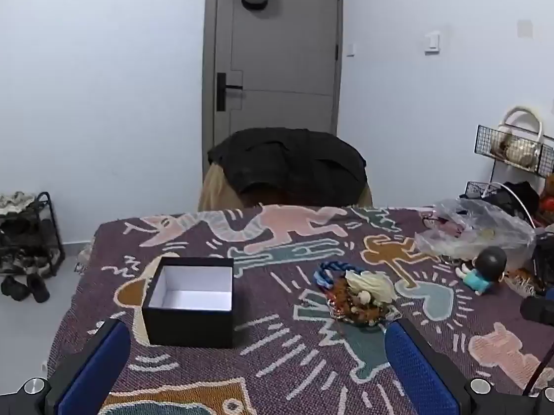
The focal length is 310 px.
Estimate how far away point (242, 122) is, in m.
1.779
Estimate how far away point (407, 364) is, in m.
0.093
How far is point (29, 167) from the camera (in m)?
1.513
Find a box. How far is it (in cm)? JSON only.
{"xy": [204, 317], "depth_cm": 32.4}
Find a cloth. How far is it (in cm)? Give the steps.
Location: (312, 167)
Edge pixels: (208, 157), (365, 173)
Apparent span = √((365 - 208)² + (173 - 157)²) = 158 px
Physical span ≈ 48.7 cm
Distance = focal length · physical span / apparent span = 310 · 48.7 / 158 = 95.6 cm
